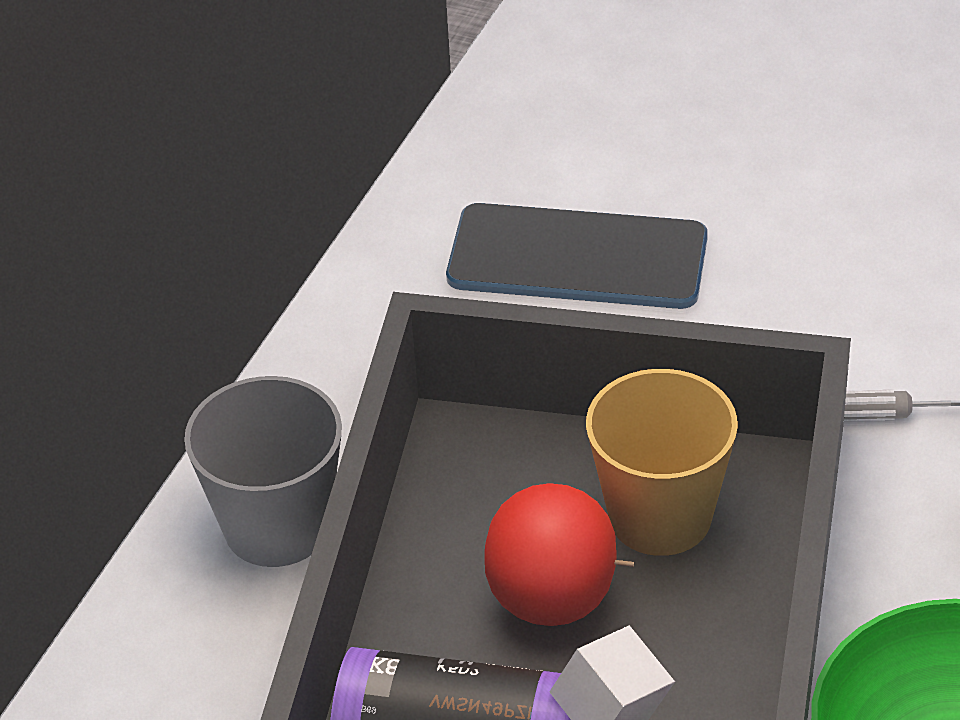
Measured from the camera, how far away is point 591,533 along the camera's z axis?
130.8 centimetres

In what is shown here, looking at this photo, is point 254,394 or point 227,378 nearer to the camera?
point 254,394

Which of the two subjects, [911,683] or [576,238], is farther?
[576,238]

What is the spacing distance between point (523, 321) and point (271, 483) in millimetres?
170

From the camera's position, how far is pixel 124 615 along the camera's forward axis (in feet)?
4.50

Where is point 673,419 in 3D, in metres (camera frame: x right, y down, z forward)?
(0.107, 0.033, 1.391)

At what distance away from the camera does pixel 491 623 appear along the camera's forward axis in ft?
4.44

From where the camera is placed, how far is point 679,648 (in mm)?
1336

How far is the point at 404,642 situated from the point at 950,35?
625 millimetres

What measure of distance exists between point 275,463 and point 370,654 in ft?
0.62

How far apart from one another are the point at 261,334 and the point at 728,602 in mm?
894

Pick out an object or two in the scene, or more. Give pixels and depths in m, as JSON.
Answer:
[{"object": "cube", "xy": [612, 680], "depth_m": 1.203}]

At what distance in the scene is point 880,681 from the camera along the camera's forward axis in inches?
51.05

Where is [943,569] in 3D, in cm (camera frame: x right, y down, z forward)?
(25.3, 11.4, 137.0)

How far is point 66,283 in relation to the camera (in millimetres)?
1824

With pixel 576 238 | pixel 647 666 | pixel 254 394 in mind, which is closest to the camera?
pixel 647 666

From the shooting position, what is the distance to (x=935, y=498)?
1.41 meters

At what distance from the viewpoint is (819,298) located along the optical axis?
1524 millimetres
